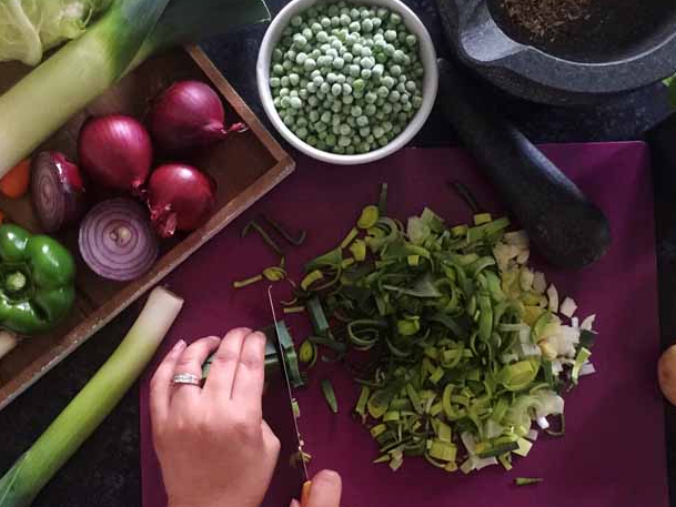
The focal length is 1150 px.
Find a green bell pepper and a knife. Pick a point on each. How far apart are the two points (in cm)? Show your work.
Green bell pepper: at (19, 281), depth ≈ 80.7 cm
Knife: at (292, 409), depth ≈ 83.4 cm
Difference across the image ≈ 21.3 cm
Depth difference = 83.4 - 80.7 = 2.7 cm
Total distance = sqrt(difference across the image^2 + depth difference^2) = sqrt(21.3^2 + 2.7^2) = 21.5 cm
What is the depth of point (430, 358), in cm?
82.4
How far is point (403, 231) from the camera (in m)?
0.845
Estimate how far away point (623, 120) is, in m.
0.863
